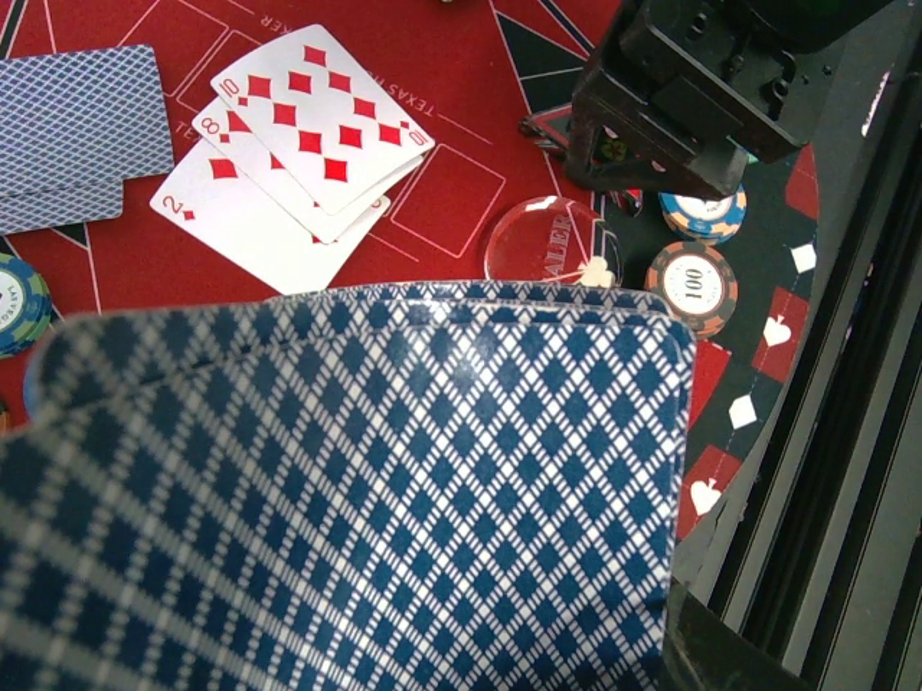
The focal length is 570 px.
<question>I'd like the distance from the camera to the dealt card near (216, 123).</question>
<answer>24.7 cm</answer>
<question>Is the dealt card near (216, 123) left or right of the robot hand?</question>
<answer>left</answer>
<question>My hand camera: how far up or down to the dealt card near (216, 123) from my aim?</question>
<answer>5.5 cm up</answer>
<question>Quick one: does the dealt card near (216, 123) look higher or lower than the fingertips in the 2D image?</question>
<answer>higher</answer>
